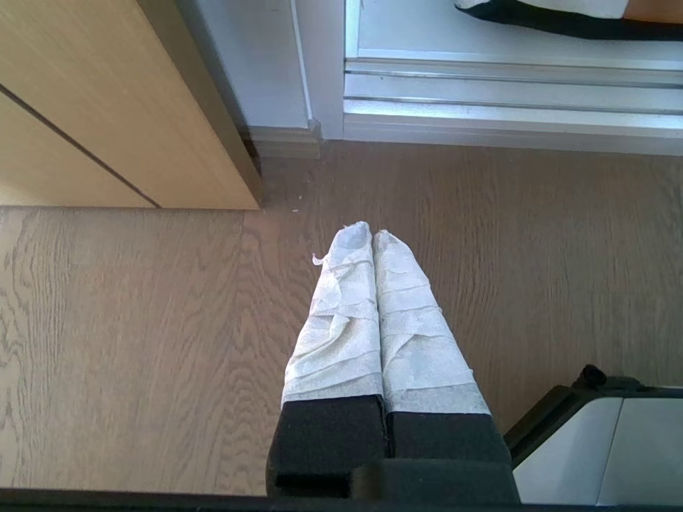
Q: What's the extra depth of pixel [677, 235] beyond pixel [126, 132]? Use cm. Just the number.
A: 28.3
Q: is the camera less than 120 cm away from pixel [336, 156]
(yes/no)
A: yes
Q: does the camera sit more than 50 cm from pixel [457, 225]
(yes/no)
A: yes
Q: Pixel [366, 161] to pixel [126, 132], how far? Use cm. Just the number.
A: 39.2
